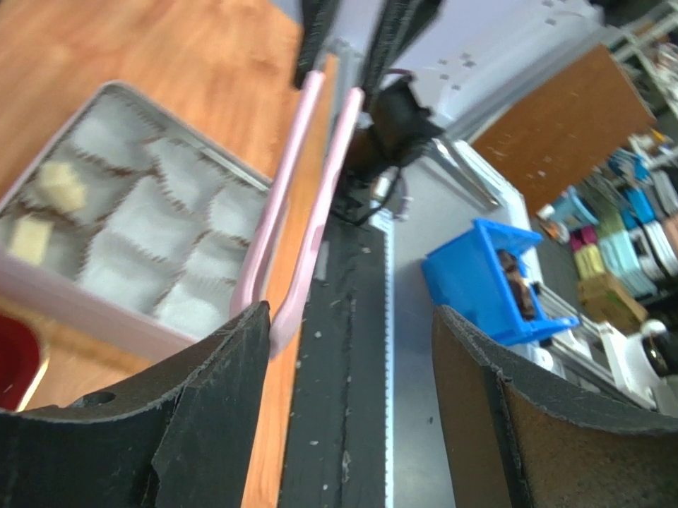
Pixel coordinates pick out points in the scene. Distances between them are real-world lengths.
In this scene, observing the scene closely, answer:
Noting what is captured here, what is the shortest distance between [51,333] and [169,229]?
0.369 ft

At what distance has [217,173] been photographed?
16.87 inches

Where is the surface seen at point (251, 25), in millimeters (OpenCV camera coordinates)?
(-121, -319, 642)

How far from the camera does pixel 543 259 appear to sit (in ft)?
11.089

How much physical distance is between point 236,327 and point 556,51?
814mm

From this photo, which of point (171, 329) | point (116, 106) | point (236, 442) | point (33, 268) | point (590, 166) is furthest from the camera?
point (590, 166)

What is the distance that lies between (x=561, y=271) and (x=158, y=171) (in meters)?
3.660

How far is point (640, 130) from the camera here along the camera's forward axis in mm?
2386

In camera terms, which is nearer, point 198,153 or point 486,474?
point 486,474

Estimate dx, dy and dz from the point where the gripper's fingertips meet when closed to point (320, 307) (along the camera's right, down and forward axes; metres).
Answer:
(-0.022, 0.037, 0.339)

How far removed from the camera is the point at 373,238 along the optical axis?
1.983ft

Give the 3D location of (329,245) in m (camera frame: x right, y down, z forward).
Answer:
(-0.011, -0.010, 0.541)

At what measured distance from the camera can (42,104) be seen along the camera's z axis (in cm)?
38.0

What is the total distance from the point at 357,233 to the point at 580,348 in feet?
1.954

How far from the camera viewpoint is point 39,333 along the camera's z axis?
1.006 feet

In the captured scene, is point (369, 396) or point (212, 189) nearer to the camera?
point (212, 189)

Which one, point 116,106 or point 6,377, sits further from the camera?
point 116,106

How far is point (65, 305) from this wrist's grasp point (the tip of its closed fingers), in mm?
231

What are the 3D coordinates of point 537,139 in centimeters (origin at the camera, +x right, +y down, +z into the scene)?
(106.4, -61.5, 243.0)

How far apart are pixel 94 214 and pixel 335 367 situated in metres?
0.260

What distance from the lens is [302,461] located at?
15.51 inches

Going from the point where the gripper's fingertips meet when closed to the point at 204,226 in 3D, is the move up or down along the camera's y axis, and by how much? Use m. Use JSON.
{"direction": "up", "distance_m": 0.043}

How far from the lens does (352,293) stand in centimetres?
52.9

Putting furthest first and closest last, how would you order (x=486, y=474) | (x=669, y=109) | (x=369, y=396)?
(x=669, y=109), (x=369, y=396), (x=486, y=474)

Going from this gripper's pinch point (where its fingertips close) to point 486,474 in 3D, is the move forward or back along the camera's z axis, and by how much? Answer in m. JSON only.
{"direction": "back", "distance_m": 0.063}

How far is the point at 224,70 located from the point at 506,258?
0.474m

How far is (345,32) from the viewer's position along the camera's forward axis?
79.2 centimetres
